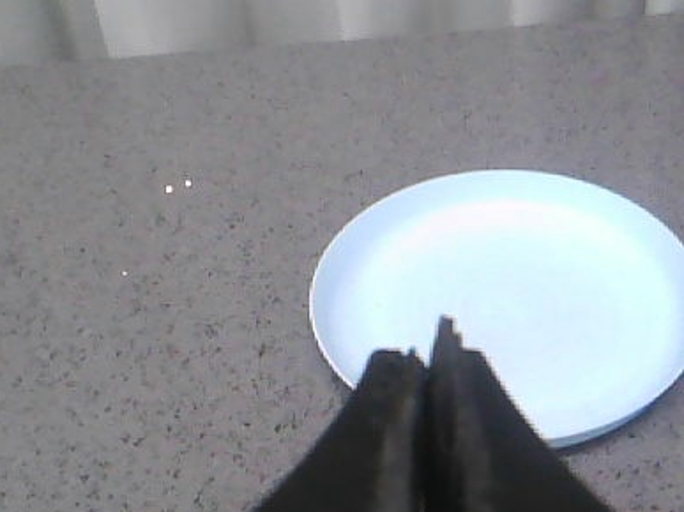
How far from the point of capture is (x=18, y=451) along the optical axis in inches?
15.60

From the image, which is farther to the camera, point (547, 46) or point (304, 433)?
point (547, 46)

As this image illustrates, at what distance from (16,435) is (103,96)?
1.000 ft

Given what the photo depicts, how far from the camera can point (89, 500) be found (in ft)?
1.22

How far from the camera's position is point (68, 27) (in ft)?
2.27

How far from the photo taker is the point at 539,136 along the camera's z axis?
1.753ft

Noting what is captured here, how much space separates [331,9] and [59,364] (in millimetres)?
354

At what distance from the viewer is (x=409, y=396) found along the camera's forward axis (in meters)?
0.10

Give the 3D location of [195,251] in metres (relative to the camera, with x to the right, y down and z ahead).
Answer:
(-0.080, -0.003, 0.487)

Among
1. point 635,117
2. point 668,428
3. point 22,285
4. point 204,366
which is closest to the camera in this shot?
point 668,428

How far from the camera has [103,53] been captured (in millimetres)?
699

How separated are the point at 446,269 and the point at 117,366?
0.17 meters

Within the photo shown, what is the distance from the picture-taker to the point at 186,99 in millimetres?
620

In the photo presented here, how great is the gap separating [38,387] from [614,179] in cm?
32.3

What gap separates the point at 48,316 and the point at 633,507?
0.30 meters

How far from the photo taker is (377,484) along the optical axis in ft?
0.27

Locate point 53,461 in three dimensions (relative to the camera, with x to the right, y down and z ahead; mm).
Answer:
(-121, 87, 389)

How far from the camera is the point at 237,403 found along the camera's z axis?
1.310 feet

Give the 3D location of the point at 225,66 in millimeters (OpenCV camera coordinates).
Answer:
(-87, -142, 654)

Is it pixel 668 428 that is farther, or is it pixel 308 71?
pixel 308 71

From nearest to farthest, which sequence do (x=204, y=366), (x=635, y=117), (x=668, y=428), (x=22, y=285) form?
(x=668, y=428) < (x=204, y=366) < (x=22, y=285) < (x=635, y=117)

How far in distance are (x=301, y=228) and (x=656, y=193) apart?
0.20 meters

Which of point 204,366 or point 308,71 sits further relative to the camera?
point 308,71
